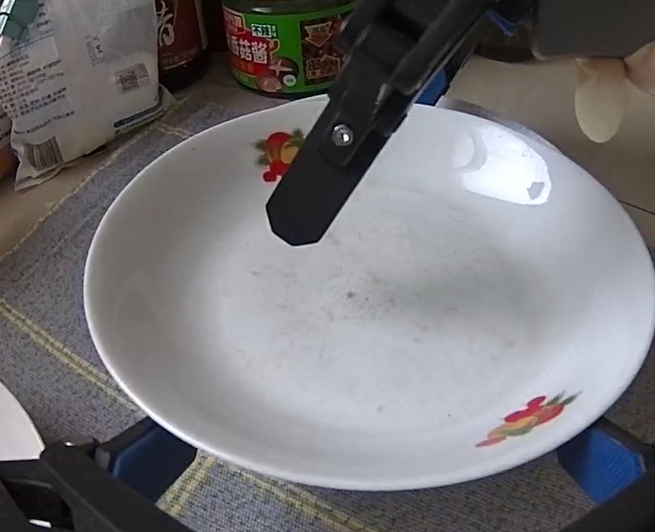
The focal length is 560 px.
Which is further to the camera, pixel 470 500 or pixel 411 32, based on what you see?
pixel 470 500

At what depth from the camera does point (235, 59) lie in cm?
33.8

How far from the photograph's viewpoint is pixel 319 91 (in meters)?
0.34

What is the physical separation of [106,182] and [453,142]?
0.632 feet

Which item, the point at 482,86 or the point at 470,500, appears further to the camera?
the point at 482,86

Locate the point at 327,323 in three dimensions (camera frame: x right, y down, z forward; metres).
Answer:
(0.000, 0.017, 0.164)

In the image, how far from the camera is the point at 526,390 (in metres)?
0.14

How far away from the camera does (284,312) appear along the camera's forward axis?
168mm

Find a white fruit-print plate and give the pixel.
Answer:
(371, 309)

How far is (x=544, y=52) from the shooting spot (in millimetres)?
156

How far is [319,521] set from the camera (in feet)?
0.56

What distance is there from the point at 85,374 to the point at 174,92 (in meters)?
0.22

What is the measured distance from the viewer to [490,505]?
16.7cm

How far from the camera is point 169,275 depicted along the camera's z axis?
0.549 ft

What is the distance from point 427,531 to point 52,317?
183 millimetres

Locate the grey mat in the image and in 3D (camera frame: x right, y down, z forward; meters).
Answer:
(32, 324), at (-0.136, 0.026, 0.232)

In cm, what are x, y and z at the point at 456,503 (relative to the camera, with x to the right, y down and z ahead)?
(4.1, 7.8, 16.9)

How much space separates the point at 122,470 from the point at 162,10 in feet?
0.97
